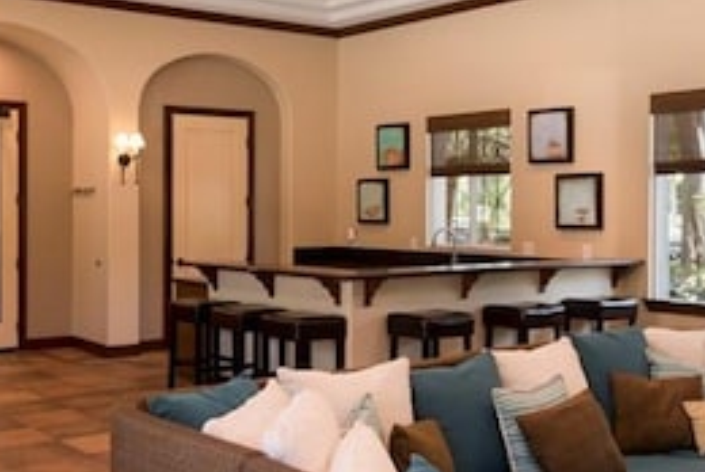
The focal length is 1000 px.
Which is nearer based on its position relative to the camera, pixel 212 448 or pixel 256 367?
pixel 212 448

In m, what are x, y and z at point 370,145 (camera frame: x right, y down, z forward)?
(0.19, -0.97, 10.62)

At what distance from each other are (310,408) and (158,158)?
24.9 ft

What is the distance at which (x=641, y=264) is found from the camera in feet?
26.5

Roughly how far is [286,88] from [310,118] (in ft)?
1.46

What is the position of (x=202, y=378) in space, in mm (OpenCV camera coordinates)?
(-1180, 1109, 7959)

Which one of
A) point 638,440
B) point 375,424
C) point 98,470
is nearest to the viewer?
point 375,424

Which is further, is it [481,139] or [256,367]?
[481,139]

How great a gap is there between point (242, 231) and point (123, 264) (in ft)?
5.18

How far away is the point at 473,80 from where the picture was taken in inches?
371

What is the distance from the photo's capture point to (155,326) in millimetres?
10134

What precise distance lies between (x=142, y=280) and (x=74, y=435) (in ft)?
11.8

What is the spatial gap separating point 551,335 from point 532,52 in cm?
272

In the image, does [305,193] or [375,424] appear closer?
[375,424]

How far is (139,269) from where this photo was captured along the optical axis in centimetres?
986

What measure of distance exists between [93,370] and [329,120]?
12.5 feet

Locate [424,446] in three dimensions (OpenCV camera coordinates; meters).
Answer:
(0.23, 0.68, 3.29)

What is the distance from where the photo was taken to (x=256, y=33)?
407 inches

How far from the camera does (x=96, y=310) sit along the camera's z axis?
9.76 m

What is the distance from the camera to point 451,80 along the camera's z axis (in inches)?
380

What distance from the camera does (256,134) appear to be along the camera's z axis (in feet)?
35.5

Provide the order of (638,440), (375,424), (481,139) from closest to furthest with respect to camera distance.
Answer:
(375,424), (638,440), (481,139)

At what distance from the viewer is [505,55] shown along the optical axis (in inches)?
358
